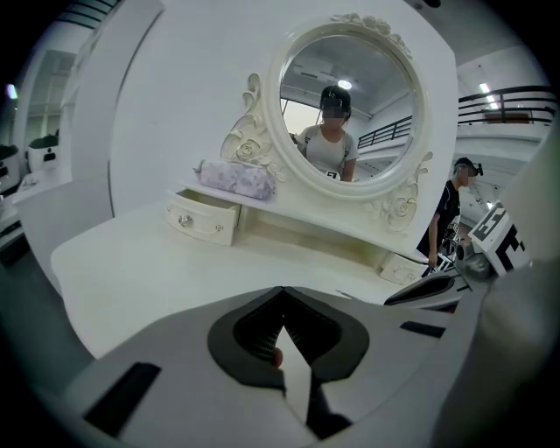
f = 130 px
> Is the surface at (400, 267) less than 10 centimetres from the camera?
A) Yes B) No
B)
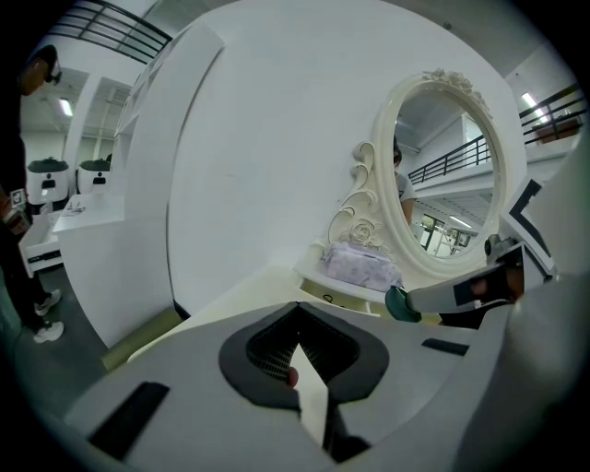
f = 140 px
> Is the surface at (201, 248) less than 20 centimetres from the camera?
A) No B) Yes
A)
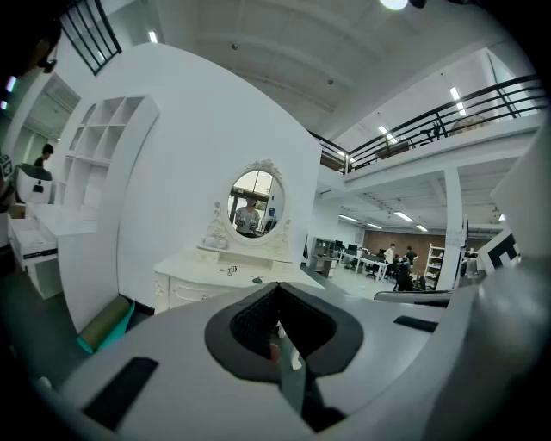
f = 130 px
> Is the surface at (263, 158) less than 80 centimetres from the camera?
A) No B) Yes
A)
